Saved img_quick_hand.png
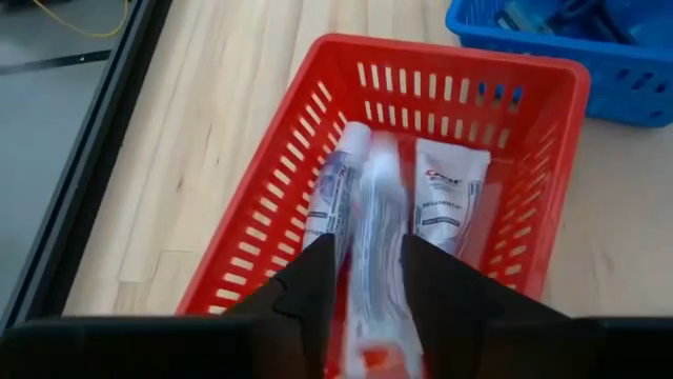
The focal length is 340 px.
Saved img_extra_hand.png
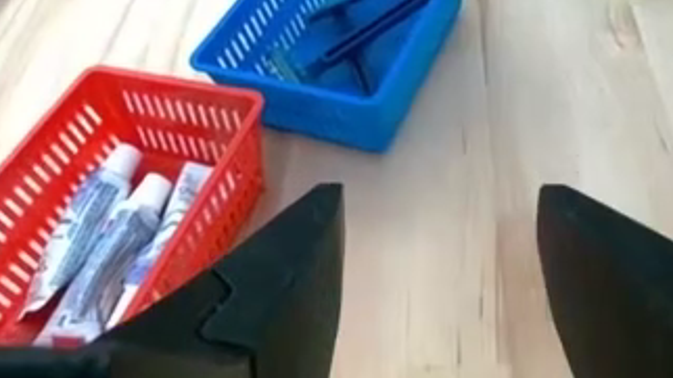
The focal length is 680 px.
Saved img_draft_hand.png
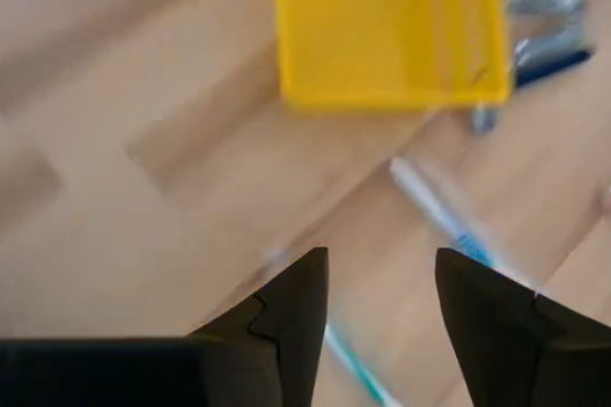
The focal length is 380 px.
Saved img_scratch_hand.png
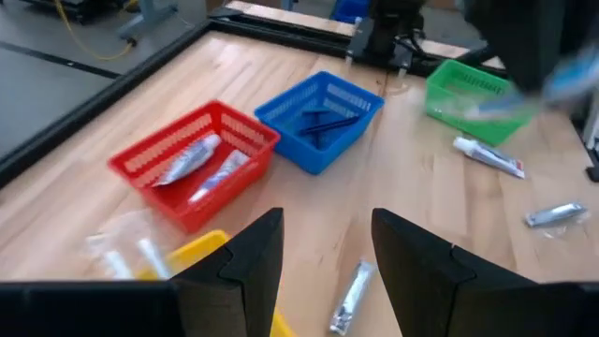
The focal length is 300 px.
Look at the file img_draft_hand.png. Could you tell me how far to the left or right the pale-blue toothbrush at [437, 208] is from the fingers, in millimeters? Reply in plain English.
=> Probably 41 mm right.
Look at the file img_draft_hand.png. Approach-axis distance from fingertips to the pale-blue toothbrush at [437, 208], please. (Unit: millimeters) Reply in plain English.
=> Roughly 110 mm ahead of the tips.
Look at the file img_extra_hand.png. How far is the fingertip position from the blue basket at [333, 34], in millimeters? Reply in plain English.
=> The gap is 322 mm.
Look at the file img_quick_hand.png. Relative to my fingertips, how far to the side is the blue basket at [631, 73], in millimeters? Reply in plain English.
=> Around 97 mm right.
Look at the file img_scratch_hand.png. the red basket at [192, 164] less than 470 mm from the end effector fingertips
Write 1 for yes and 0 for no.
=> 1
